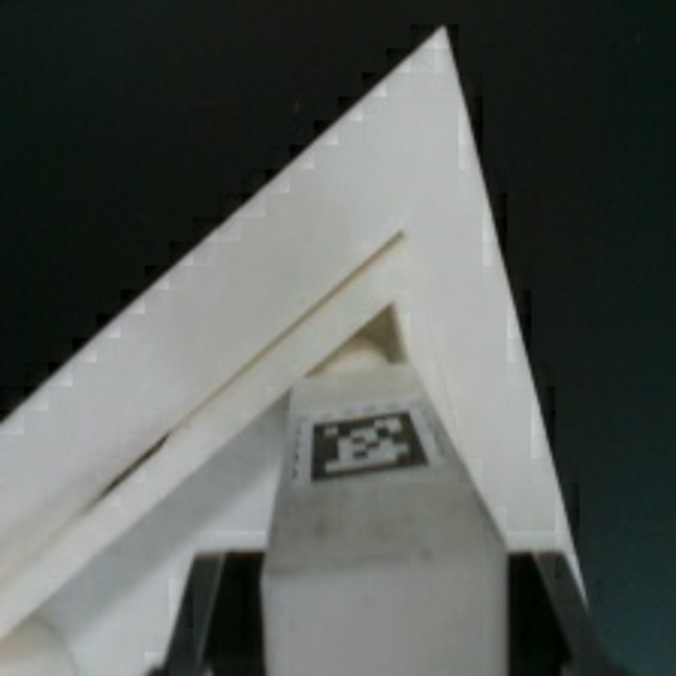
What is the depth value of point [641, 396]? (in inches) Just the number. 6.1
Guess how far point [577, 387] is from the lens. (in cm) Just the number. 15.4
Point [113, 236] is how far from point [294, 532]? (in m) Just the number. 0.104
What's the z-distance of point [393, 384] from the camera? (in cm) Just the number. 11.3
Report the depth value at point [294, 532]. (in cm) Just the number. 6.9
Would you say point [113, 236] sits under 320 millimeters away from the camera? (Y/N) Y
